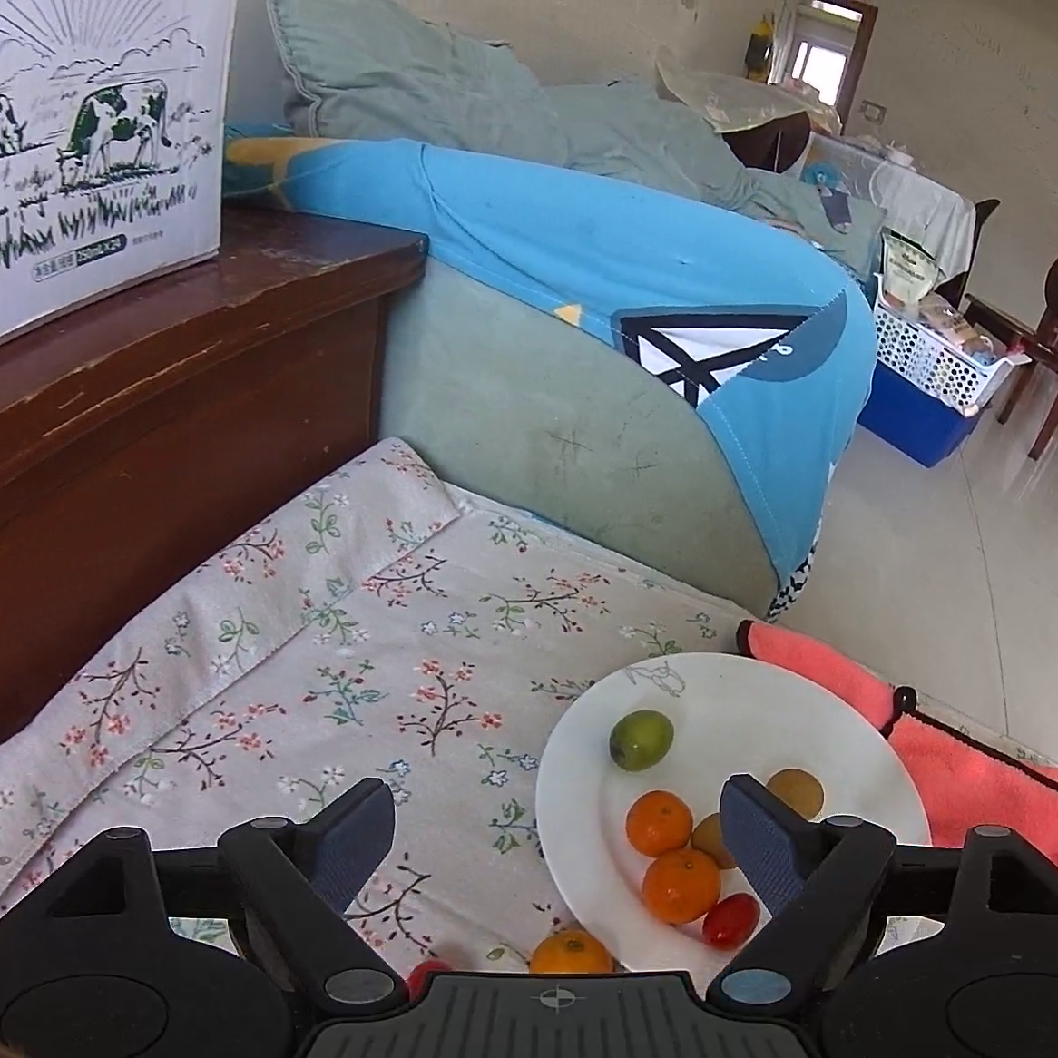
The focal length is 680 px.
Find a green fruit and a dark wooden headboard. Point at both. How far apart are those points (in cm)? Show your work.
Green fruit: pixel (641, 738), depth ≈ 31.9 cm
Dark wooden headboard: pixel (52, 484), depth ≈ 22.0 cm
Offset across the image ≈ 27.5 cm
Depth offset = 31.9 - 22.0 = 9.9 cm
Straight-line distance = √(offset across the image² + depth offset²) = √(27.5² + 9.9²) = 29.2 cm
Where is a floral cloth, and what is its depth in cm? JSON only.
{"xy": [400, 627], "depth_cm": 38.2}
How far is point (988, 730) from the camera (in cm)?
90.8
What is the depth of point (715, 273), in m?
0.34
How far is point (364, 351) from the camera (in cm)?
41.3
